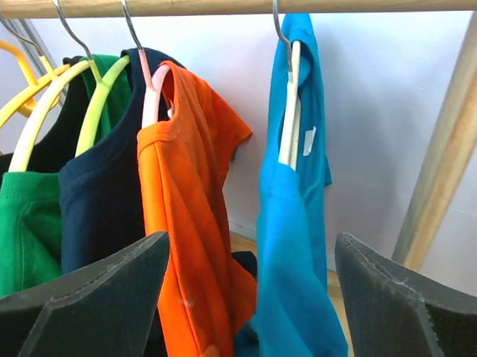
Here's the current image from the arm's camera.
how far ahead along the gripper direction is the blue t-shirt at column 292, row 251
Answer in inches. Approximately 0.6 in.
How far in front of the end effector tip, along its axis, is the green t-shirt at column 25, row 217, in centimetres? It's 5.3 cm.
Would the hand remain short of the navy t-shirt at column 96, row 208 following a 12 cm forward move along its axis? No.
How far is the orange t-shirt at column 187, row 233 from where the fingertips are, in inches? Around 3.4 in, I'd say.
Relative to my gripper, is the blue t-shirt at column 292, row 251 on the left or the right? Right for the blue t-shirt at column 292, row 251.
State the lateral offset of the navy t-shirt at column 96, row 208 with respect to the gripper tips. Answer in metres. Just about 0.110 m left.
